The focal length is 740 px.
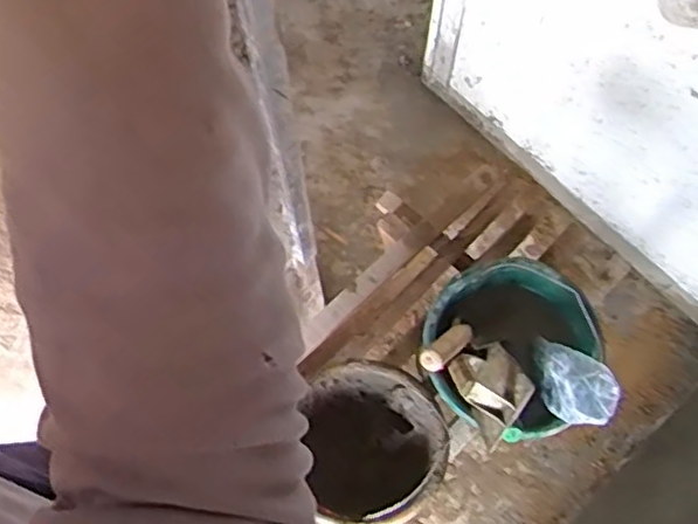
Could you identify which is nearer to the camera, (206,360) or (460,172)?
(206,360)

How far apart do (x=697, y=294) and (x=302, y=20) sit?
4.548ft

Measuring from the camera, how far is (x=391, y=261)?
128.3 cm

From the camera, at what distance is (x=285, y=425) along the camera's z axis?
0.817 ft

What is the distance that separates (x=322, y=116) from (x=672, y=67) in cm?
105.2

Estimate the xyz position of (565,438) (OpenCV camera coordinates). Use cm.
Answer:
(54.4, 44.3, 187.1)

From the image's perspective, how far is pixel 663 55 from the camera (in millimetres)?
1467

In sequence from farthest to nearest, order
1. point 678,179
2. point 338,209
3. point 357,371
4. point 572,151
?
1. point 338,209
2. point 572,151
3. point 678,179
4. point 357,371

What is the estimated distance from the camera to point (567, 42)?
5.486 feet

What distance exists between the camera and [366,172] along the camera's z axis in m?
2.147

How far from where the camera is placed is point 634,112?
5.353ft

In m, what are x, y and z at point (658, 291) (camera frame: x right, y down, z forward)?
(0.784, 0.075, 1.881)

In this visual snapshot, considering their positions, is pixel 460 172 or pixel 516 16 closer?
pixel 516 16

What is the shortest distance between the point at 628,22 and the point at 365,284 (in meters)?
0.766

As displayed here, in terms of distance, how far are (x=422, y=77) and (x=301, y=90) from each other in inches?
14.65

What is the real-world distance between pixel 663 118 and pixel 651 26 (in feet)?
0.716

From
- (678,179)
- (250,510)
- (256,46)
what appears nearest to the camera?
(250,510)

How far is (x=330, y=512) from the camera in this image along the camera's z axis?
3.404 feet

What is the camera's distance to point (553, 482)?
5.663ft

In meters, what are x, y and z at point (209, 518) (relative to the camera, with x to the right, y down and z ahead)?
(-0.043, 0.080, 0.231)

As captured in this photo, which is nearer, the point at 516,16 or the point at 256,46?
the point at 256,46

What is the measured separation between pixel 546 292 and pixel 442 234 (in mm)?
296

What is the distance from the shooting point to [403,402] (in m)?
1.085
